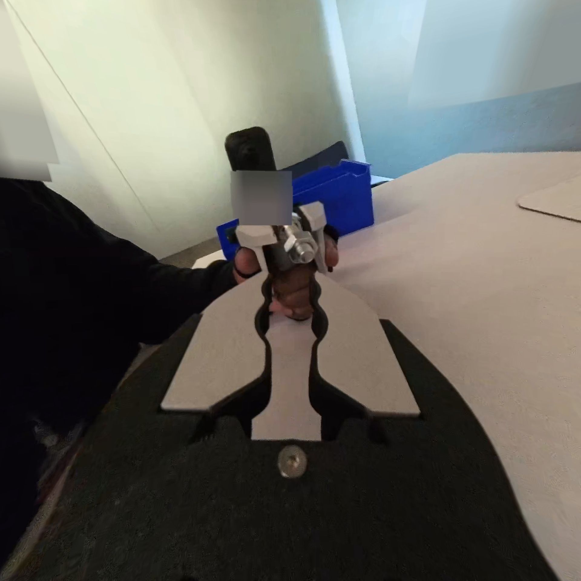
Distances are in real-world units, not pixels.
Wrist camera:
dist the point at (548, 545) to the point at (21, 206) = 476 millimetres
proximity winner the point at (494, 324) vs the point at (329, 46) = The point at (494, 324)
estimated depth of the point at (124, 45) = 986 millimetres
measured depth of the point at (47, 379) = 236 millimetres
foreground pick, the point at (21, 206) vs the point at (131, 86) = The point at (21, 206)
the point at (548, 545) z-depth = 100 millimetres
